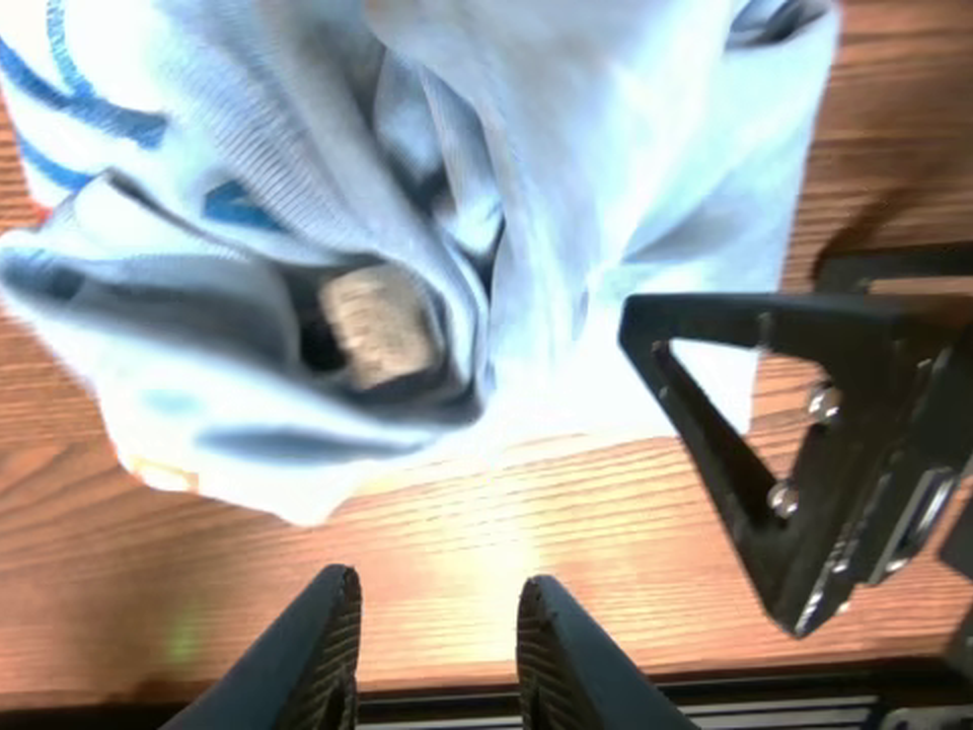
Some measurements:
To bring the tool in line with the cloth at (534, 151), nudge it right.
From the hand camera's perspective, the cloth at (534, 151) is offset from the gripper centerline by forty-eight millimetres up.
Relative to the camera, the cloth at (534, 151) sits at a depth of one hundred sixty-five millimetres.
